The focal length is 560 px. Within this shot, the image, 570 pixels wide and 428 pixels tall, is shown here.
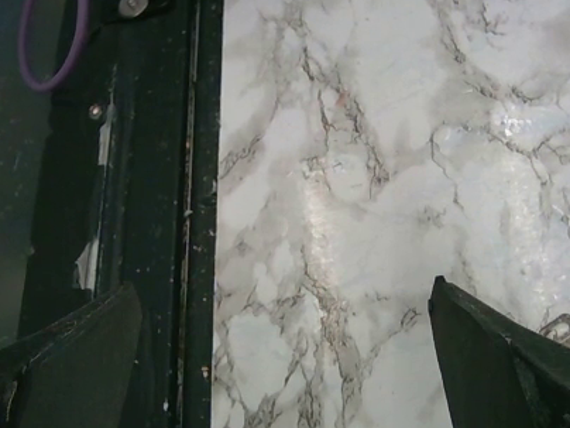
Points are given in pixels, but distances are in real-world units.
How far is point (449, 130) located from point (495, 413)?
0.27 m

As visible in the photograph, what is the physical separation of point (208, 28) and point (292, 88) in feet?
0.35

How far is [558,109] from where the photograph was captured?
1.060ft

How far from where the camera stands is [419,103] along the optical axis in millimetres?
356

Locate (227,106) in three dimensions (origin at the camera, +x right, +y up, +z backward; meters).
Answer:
(-0.041, 0.078, -0.408)

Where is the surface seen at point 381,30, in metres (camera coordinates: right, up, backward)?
(0.068, 0.128, -0.386)

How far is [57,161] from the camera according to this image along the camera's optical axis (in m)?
0.44

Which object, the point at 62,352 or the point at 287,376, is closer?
the point at 62,352

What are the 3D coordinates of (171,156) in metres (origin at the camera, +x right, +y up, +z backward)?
(-0.083, 0.042, -0.411)

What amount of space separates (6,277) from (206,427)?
0.659 feet

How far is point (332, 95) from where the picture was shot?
38.1 centimetres

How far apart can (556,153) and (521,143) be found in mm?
20

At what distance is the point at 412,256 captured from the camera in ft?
1.06

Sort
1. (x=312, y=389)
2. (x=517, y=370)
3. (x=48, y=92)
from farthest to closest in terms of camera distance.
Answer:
(x=48, y=92) → (x=312, y=389) → (x=517, y=370)

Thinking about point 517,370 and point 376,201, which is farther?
point 376,201

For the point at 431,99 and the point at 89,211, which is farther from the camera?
the point at 89,211

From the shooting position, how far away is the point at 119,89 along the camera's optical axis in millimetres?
450

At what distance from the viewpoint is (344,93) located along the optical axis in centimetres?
37.8

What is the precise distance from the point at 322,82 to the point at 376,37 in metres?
0.05

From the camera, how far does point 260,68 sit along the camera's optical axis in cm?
41.1

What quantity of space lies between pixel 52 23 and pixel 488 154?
0.40 metres

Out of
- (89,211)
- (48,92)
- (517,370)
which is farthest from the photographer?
(48,92)

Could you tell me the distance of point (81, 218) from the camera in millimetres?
415
